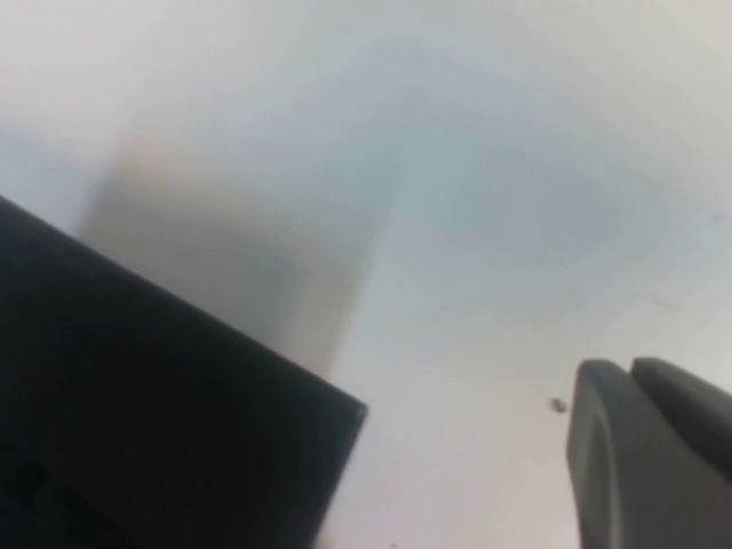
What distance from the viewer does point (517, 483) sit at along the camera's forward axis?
0.198m

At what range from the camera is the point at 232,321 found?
0.765 ft

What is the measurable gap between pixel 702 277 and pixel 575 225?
0.034 meters

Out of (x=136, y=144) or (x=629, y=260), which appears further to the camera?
(x=136, y=144)

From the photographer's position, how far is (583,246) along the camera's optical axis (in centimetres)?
19.0

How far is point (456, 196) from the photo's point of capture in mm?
203

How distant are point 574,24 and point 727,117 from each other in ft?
0.153

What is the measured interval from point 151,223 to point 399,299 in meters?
0.095

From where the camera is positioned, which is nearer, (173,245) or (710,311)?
(710,311)

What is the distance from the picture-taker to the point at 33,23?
10.21 inches

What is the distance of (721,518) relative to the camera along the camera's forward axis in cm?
7.5

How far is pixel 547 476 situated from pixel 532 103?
104 mm

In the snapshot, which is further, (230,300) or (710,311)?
(230,300)

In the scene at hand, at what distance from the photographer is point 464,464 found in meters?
0.204

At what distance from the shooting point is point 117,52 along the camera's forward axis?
24.6 cm

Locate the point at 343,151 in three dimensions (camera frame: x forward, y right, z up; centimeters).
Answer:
(21.6, -0.6, 4.3)

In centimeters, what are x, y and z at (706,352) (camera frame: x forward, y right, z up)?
(18.0, 8.8, -1.6)

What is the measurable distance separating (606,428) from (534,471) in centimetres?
10.7

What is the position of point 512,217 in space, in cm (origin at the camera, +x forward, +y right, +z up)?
(19.7, 4.2, 2.0)

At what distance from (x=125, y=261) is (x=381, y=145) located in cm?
10.4

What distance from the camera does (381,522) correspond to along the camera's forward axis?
0.697ft
